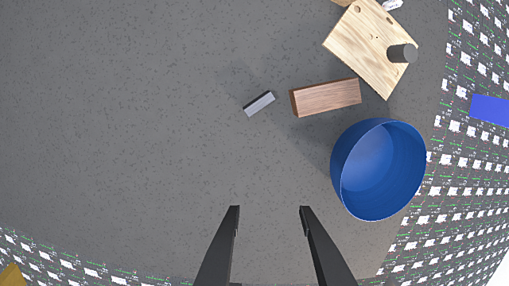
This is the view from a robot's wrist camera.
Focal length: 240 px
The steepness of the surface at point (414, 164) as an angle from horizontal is 85°.
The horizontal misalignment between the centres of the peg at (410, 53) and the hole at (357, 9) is 14 centimeters.
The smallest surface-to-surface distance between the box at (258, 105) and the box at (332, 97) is 4 centimeters.
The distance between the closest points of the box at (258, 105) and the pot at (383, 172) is 17 centimeters.
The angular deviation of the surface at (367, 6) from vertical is 90°.
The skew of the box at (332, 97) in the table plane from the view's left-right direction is 13°.
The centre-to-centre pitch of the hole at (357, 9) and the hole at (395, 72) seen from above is 18 centimeters.
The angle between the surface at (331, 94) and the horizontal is 0°.
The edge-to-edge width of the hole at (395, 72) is 2 centimeters.
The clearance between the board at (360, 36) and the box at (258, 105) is 16 centimeters.
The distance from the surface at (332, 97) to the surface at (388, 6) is 28 centimeters.
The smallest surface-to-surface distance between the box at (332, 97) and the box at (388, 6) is 21 centimeters.
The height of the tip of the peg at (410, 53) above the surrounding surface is 7 centimeters.
